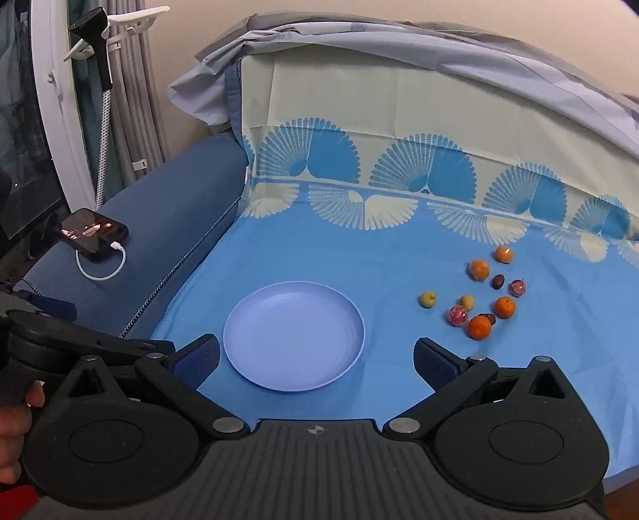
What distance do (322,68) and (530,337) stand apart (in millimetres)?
717

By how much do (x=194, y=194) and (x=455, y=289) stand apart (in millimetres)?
527

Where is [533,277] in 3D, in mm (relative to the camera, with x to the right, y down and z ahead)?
(437, 17, 490)

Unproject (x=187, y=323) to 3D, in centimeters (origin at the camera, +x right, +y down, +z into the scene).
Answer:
(-20.8, 8.7, 44.1)

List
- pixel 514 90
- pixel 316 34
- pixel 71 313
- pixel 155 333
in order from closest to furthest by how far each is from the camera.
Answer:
pixel 71 313, pixel 155 333, pixel 514 90, pixel 316 34

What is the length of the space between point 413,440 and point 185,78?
875 millimetres

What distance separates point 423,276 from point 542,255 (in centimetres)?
31.9

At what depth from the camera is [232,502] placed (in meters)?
0.04

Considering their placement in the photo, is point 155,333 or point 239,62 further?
point 239,62

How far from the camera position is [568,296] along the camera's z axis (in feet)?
1.44

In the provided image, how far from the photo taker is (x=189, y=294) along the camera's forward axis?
48.7 cm

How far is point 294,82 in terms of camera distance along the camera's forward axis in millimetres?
637

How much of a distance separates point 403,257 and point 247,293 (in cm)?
29.9

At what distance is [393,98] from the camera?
60.9 centimetres

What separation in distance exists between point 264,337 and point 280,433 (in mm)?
380

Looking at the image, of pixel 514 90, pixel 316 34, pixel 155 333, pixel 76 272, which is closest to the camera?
pixel 76 272

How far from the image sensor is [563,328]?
1.260ft

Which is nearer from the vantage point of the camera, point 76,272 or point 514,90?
point 76,272

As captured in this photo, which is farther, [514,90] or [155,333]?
[514,90]

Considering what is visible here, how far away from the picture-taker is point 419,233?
0.62 m

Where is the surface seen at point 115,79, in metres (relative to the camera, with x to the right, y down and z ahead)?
(-0.583, -0.543, 0.583)

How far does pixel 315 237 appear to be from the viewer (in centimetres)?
62.9

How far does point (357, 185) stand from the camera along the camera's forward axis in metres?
0.73
